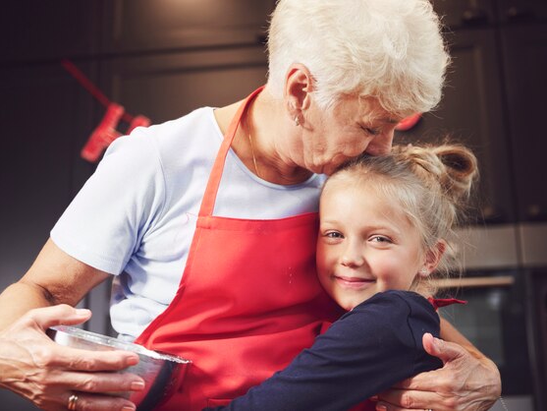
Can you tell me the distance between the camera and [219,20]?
243cm

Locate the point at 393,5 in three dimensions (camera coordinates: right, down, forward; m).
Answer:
(0.19, -0.31, 1.05)

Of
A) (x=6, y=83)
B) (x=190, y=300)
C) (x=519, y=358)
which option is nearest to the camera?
(x=190, y=300)

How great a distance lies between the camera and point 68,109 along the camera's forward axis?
95.1 inches

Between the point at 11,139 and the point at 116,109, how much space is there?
0.41m

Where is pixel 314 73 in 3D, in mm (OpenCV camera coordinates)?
(65, -207, 1050)

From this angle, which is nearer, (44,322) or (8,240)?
(44,322)

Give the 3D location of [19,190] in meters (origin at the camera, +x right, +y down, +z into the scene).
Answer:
(-0.90, -0.05, 2.38)

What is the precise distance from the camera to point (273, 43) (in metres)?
1.14

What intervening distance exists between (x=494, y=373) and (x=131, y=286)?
60 centimetres

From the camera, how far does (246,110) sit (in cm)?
119

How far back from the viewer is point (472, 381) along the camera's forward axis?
101 centimetres

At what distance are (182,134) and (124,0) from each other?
5.17ft

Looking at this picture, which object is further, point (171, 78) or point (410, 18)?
point (171, 78)

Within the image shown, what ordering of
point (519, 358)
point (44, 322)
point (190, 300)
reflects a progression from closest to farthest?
point (44, 322) < point (190, 300) < point (519, 358)

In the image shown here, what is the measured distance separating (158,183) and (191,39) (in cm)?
149

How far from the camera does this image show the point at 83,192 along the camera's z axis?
1.03 metres

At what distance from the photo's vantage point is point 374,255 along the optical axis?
1.08 meters

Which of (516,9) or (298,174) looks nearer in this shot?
(298,174)

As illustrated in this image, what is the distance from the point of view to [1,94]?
2466 millimetres

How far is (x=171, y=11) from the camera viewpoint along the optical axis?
2.44 m

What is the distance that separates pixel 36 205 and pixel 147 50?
0.68 meters

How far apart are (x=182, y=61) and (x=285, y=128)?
54.3 inches
